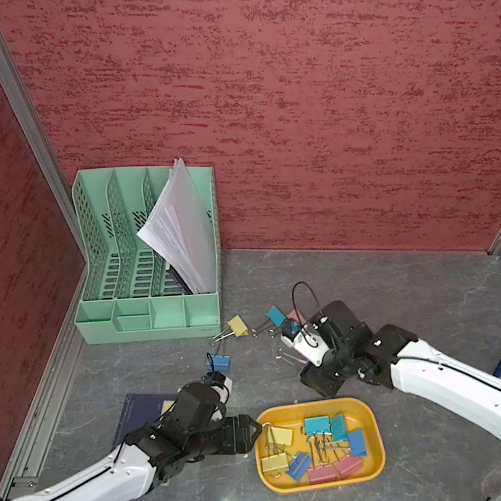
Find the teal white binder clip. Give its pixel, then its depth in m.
(313, 426), 0.891 m
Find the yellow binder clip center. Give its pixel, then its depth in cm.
(272, 462), 83.5 cm
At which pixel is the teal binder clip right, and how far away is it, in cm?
(339, 422), 88.7 cm
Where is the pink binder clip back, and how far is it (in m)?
(326, 473), 0.845 m
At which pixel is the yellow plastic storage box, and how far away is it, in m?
(319, 445), 0.876 m
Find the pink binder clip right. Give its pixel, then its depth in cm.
(349, 467), 83.1 cm
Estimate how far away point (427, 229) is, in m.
1.205
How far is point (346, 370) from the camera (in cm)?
68.7
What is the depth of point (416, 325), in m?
1.084
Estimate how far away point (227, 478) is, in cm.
84.2
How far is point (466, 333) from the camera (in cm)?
106.4
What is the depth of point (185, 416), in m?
0.661
